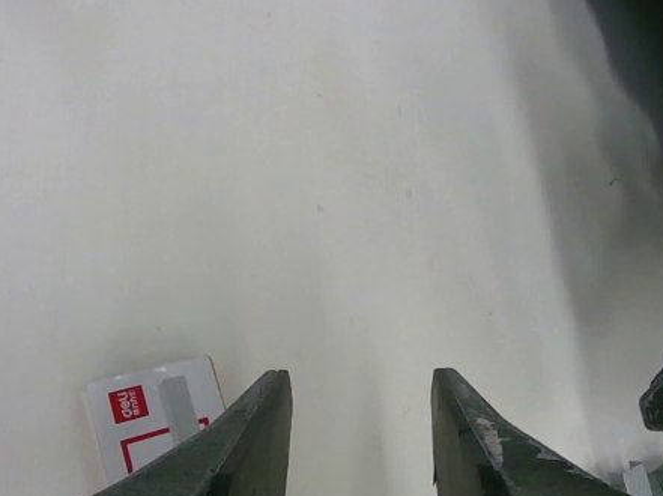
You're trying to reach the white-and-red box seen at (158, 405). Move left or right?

Left.

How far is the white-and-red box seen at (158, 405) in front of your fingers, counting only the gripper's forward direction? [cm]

2.3 cm.

